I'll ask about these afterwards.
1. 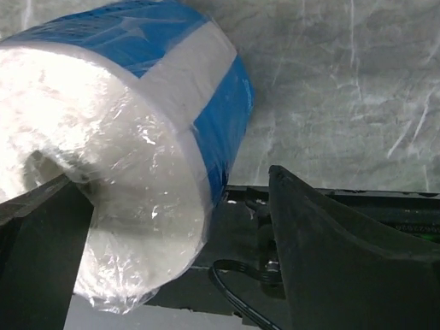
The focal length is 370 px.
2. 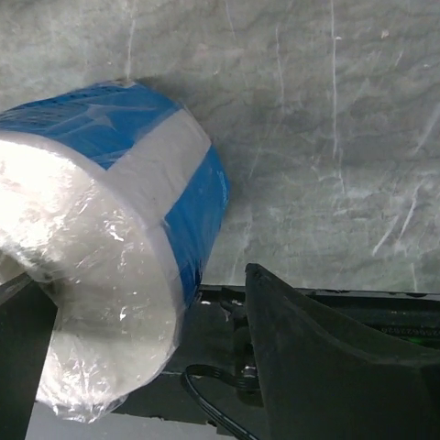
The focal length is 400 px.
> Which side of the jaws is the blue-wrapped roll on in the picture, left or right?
Left.
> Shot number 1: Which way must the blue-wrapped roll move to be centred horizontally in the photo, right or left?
Right.
